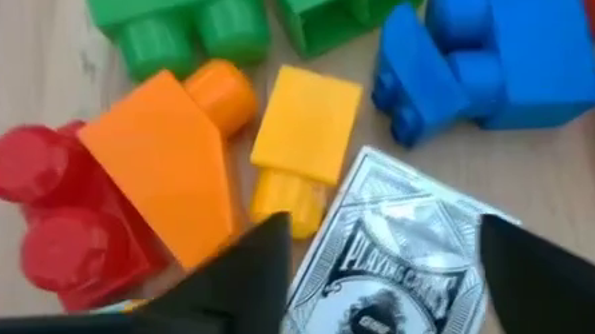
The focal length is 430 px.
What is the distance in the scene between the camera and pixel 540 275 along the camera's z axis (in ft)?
0.24

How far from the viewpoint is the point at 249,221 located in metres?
0.16

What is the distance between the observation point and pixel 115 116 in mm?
151

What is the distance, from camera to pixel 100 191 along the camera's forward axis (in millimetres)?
149

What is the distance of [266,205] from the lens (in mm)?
145

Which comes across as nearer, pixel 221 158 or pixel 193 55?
pixel 221 158

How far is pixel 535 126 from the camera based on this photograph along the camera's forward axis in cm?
16.7

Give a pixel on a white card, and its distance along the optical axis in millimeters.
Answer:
[380, 282], 141 millimeters

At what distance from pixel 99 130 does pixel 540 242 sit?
0.442ft

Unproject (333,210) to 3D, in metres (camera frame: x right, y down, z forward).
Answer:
(0.013, 0.015, 0.149)

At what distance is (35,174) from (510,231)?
13.8 cm

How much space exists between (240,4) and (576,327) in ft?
0.49

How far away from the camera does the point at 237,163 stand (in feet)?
0.56

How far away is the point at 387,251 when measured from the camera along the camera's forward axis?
0.14 m

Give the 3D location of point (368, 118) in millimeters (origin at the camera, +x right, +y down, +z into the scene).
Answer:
(30, -20, 178)

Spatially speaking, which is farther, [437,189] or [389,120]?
[389,120]

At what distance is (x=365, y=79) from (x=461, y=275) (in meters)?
0.09

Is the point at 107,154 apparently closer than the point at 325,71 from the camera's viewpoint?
Yes
